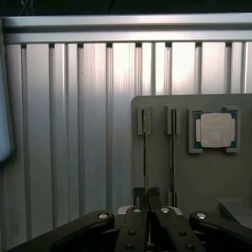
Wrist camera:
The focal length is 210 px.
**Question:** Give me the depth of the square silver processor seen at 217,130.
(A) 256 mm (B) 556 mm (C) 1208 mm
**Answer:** (A) 256 mm

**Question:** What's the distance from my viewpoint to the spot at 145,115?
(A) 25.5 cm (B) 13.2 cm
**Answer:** (A) 25.5 cm

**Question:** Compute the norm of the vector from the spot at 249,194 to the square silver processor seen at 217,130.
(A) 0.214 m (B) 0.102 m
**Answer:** (B) 0.102 m

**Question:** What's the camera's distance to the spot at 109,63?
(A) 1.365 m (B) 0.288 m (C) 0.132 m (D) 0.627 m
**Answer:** (B) 0.288 m

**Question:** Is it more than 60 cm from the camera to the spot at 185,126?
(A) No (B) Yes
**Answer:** (A) No

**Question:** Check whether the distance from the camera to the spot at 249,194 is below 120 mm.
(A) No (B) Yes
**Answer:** (A) No

